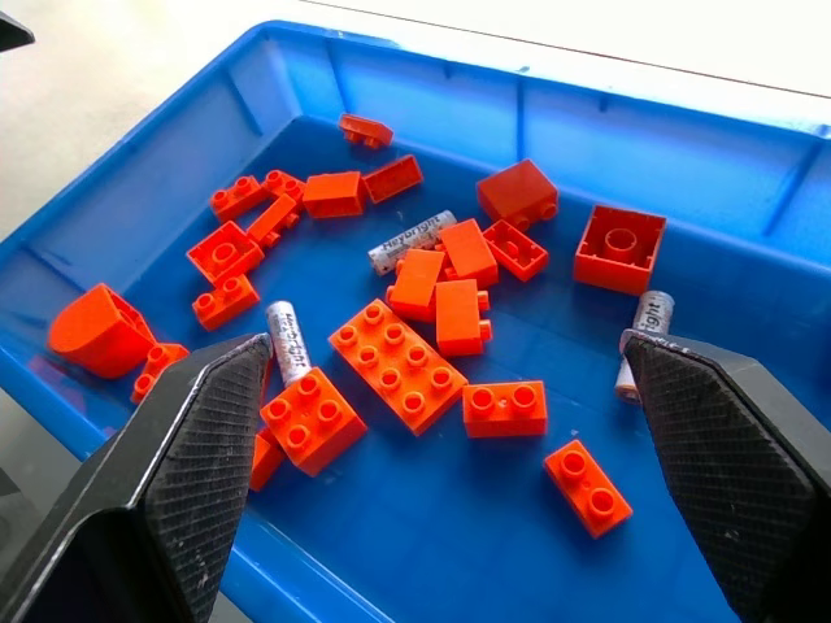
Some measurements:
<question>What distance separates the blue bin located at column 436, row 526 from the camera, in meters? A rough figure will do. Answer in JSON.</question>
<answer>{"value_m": 0.18}</answer>
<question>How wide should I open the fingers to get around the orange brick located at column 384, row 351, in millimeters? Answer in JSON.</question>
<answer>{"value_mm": 28}</answer>
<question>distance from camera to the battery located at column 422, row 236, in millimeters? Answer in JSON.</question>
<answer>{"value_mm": 242}</answer>
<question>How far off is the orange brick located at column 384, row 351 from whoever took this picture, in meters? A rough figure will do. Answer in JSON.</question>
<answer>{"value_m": 0.21}</answer>
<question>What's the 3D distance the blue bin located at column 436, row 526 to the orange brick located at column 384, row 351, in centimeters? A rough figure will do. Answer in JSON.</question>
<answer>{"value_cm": 7}</answer>
